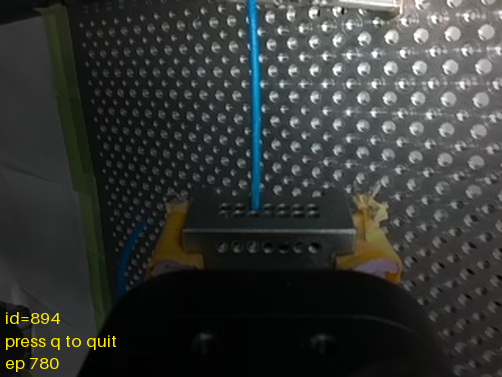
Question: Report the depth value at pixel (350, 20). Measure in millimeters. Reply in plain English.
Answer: Pixel (350, 20) has a depth from the camera of 336mm.

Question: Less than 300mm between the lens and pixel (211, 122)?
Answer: No

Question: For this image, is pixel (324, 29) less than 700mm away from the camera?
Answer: Yes

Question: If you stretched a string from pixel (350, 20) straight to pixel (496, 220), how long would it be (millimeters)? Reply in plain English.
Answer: Straight-line distance, pixel (350, 20) to pixel (496, 220): 171mm.

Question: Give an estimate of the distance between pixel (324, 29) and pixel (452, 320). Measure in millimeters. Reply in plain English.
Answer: The Euclidean distance from pixel (324, 29) to pixel (452, 320) measures 238mm.

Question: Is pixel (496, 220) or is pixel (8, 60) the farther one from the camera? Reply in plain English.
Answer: For pixel (496, 220) versus pixel (8, 60), the deeper object is pixel (8, 60).

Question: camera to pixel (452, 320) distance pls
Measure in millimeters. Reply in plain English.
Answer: The camera sees pixel (452, 320) at a depth of 347mm.

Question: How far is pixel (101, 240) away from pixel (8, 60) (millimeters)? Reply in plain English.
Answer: Taking depth into account, pixel (101, 240) and pixel (8, 60) are 269mm apart.

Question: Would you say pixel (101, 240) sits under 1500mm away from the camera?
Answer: Yes

